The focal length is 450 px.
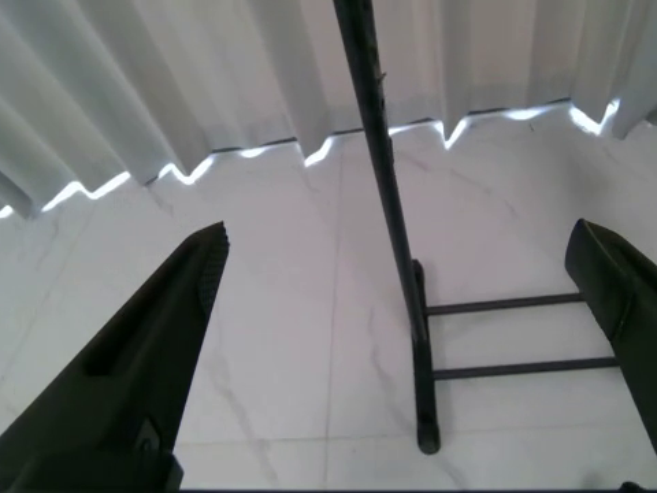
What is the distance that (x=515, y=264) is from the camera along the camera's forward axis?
97.3 centimetres

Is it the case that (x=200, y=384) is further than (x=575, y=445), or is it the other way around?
(x=200, y=384)

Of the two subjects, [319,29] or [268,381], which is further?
[319,29]

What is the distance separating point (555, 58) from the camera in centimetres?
114.9

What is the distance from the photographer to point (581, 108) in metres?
1.203

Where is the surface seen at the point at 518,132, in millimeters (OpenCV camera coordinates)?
(543, -328, 1237)

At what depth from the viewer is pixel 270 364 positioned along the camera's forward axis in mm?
970

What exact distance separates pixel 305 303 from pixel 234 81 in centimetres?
66.8

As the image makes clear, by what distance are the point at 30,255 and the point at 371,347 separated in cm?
109.6

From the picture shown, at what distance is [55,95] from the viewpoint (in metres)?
1.274

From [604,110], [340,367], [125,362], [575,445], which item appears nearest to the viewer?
[125,362]

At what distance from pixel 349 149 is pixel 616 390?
0.930 metres

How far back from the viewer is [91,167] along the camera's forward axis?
1.462 meters

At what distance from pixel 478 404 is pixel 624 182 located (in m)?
0.681

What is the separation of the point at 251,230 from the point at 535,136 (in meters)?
0.838

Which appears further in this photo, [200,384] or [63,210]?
[63,210]

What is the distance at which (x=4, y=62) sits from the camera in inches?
47.46

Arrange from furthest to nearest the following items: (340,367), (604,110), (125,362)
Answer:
(604,110), (340,367), (125,362)

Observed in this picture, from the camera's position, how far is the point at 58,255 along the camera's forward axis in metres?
1.358

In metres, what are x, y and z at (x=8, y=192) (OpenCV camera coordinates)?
(-1.021, -0.173, 1.488)

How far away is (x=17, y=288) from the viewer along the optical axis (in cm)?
131.4

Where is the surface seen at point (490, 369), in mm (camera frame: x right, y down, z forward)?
(317, 240, 845)

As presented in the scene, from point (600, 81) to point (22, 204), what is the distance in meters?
1.782
